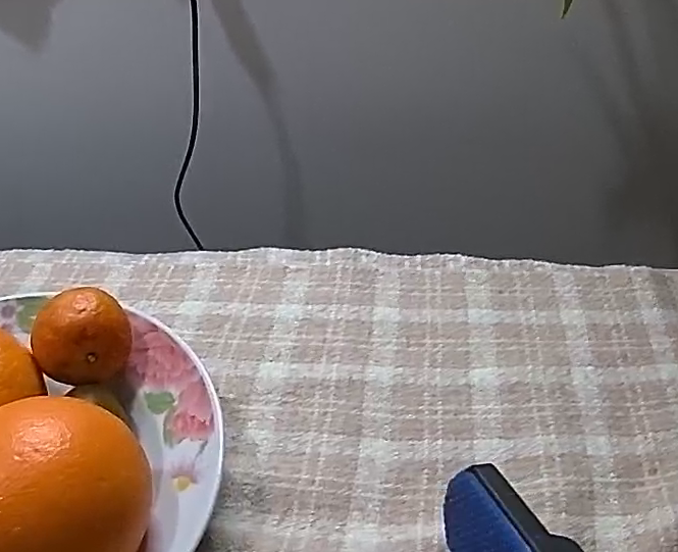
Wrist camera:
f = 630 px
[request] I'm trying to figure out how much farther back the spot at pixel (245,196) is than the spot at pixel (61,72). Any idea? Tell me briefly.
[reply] Close to 6.8 cm.
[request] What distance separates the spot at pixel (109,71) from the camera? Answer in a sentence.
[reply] I'd say 42.0 cm.
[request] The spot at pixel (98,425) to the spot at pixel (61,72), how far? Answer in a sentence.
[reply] That's roughly 34.8 cm.
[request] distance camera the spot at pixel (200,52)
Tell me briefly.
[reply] Depth: 41.2 cm.
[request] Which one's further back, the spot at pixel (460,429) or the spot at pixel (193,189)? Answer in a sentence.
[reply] The spot at pixel (193,189) lies farther out.
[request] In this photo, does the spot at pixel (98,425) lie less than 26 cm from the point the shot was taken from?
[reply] yes
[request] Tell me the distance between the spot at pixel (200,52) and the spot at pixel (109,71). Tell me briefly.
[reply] Straight line: 7.1 cm.
